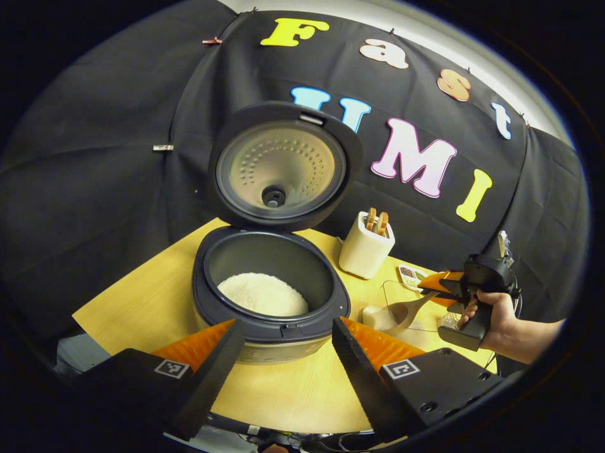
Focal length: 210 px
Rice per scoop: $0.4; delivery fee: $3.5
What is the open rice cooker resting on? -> The wooden table
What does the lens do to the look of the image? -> Fisheye distortion with dark corners
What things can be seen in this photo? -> An open rice cooker, a white holder, a wooden table, colourful letters on a black cloth, and a hand holding a gripper are in view.
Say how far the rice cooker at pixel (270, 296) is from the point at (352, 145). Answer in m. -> 0.315
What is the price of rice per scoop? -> $0.4
